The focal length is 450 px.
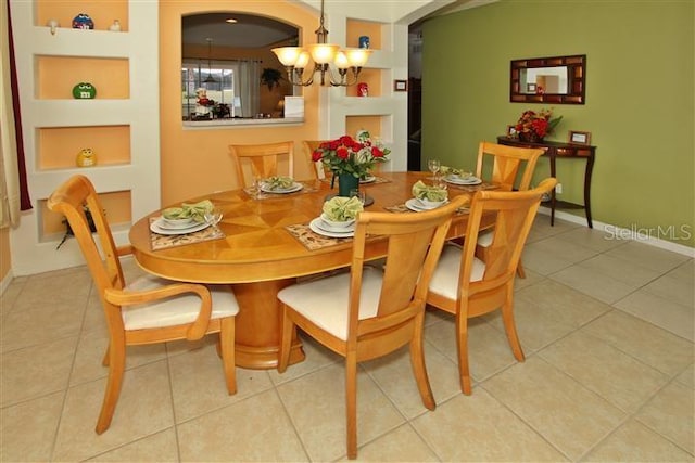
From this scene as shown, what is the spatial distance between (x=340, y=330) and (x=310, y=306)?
216 millimetres

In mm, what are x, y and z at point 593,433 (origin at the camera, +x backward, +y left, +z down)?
(-1838, -1005, 826)

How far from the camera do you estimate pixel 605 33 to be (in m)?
4.32

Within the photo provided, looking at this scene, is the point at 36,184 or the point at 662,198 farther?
the point at 662,198

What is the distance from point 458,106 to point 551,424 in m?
4.92

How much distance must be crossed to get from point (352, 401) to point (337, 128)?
3.35 metres

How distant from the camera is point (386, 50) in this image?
15.8 ft

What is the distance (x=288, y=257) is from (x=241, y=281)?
0.63ft

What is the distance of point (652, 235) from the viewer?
4.20 meters

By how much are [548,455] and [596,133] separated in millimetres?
3762

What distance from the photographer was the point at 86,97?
3406mm

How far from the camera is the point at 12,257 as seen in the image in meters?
3.31

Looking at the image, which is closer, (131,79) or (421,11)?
(131,79)

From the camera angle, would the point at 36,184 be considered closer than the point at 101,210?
No

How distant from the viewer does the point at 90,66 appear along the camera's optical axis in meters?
3.47

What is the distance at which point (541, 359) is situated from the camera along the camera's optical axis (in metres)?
2.35

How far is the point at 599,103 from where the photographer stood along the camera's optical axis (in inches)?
175

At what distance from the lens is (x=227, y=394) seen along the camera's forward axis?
2049mm

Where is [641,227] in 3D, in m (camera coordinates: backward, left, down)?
(-4.30, -2.81, -0.04)

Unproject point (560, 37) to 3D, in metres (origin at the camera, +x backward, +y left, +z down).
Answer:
(-4.72, -2.24, -2.04)

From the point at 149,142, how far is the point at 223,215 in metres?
1.80

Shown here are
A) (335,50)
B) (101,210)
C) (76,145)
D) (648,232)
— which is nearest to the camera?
(101,210)

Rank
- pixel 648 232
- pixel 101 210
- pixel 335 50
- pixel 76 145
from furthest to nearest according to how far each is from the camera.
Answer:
pixel 648 232 → pixel 76 145 → pixel 335 50 → pixel 101 210
